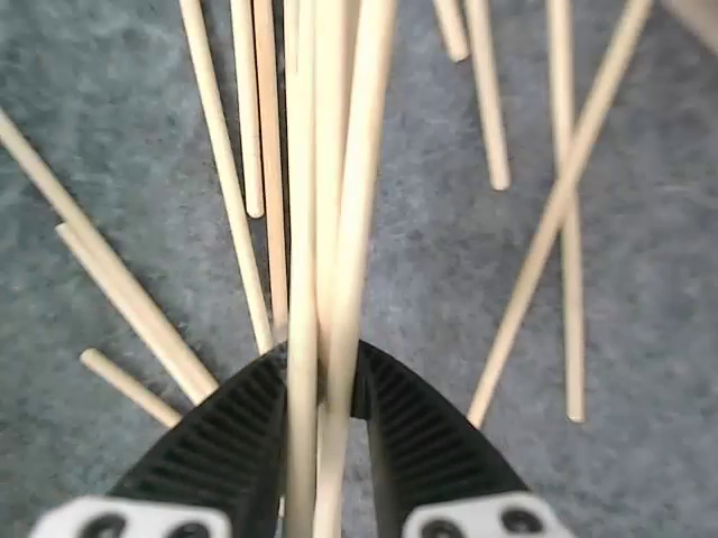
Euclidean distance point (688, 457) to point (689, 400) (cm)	2.7
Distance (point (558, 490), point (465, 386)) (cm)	6.4
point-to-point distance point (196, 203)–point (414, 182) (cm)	7.4
